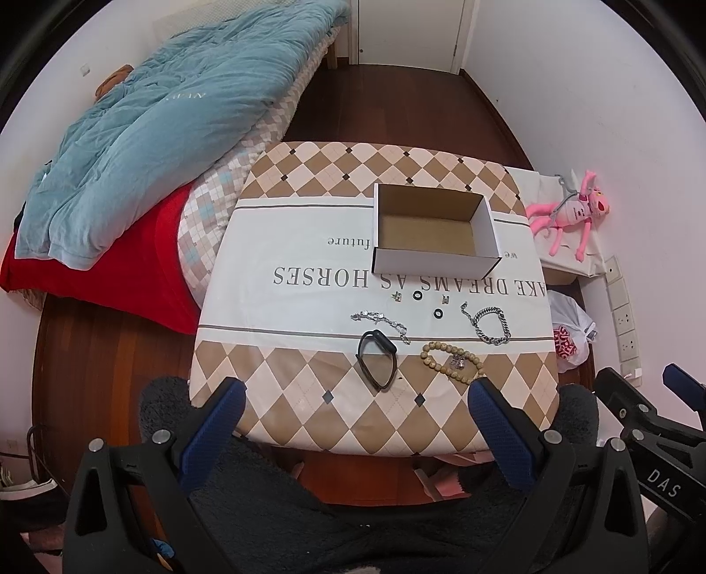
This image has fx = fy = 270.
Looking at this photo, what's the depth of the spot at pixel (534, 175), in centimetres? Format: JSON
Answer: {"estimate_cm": 79.6}
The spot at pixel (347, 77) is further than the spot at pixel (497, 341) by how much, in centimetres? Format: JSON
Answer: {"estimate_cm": 112.2}
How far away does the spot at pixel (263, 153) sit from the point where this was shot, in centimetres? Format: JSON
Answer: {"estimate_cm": 50.9}
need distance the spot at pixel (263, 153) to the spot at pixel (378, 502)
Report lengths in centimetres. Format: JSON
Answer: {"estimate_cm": 95.4}
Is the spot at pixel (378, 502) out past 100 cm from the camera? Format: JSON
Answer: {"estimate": false}
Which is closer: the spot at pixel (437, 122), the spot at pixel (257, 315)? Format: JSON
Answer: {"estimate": "spot at pixel (257, 315)"}
